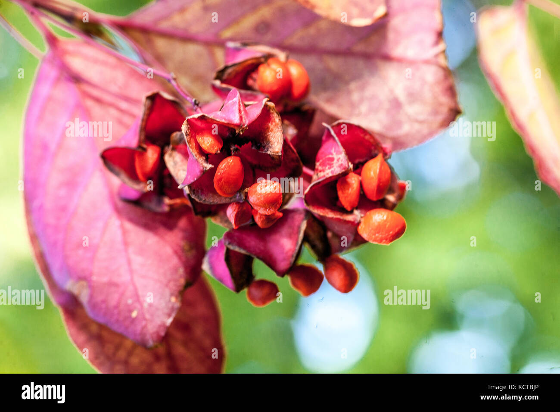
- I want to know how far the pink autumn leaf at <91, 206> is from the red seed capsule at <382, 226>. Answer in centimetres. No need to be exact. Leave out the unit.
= 6
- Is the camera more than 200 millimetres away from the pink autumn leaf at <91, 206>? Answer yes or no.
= No
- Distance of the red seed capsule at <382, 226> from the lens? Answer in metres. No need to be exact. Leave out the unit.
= 0.12
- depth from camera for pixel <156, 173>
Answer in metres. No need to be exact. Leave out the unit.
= 0.13
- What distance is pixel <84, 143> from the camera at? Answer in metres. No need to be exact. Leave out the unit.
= 0.14
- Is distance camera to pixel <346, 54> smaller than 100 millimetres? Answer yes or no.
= No
